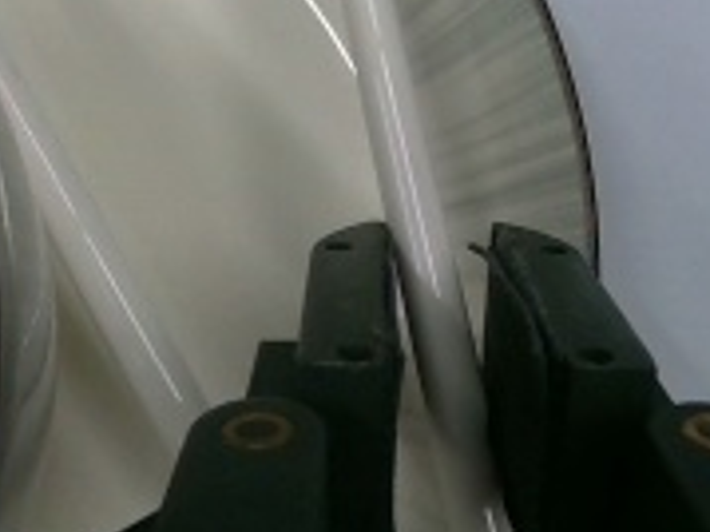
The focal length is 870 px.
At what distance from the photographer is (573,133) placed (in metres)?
0.11

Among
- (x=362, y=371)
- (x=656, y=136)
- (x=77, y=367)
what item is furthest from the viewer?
(x=656, y=136)

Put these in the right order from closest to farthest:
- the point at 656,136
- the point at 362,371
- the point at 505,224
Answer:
the point at 362,371
the point at 505,224
the point at 656,136

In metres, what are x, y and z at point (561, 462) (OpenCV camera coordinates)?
(0.018, 0.017, 0.075)

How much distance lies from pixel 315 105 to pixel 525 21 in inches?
1.28

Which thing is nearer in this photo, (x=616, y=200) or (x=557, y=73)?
(x=557, y=73)

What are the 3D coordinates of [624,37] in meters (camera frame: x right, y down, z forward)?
(0.045, -0.038, 0.144)

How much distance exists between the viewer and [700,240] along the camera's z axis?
0.14m

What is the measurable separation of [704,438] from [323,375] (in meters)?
0.03

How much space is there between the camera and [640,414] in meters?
0.07

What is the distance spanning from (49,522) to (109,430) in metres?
0.01

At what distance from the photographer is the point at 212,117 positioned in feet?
0.41

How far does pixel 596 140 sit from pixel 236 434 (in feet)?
0.30

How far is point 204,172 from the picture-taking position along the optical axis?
0.412 ft

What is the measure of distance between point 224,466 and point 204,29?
0.08 metres

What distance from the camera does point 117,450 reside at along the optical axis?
122mm

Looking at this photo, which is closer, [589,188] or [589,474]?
[589,474]

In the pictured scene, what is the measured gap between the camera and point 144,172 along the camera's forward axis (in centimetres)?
12.5

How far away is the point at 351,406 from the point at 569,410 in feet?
0.06

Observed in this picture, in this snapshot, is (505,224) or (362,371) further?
(505,224)

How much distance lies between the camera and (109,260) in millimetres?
122

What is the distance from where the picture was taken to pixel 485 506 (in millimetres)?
90

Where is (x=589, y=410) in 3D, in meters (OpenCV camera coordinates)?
(0.020, 0.012, 0.074)
